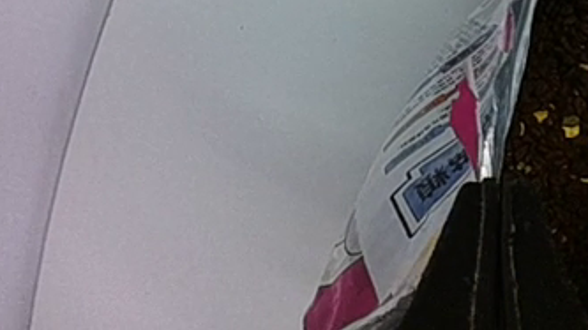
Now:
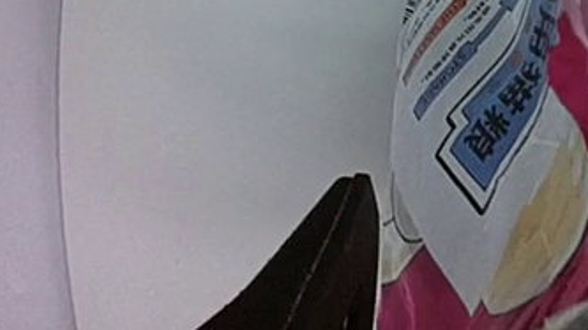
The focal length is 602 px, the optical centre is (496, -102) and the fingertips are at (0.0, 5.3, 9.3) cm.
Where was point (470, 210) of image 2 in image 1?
[403, 234]
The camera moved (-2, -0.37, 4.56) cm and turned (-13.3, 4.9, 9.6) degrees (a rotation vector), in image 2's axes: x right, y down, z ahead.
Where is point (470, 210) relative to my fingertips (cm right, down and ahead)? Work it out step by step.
In image 1: (403, 234)
Lens distortion: too large to triangulate
Depth ≈ 9.1 cm
Right of the camera ≈ -0.4 cm
Down from the camera ≈ 5.2 cm
From the fingertips = (right, down, depth) - fingertips = (-0.4, 5.2, 9.1) - (0.0, 5.3, 9.3) = (-0.4, -0.1, -0.2) cm
Is that point where the fingertips would close? yes
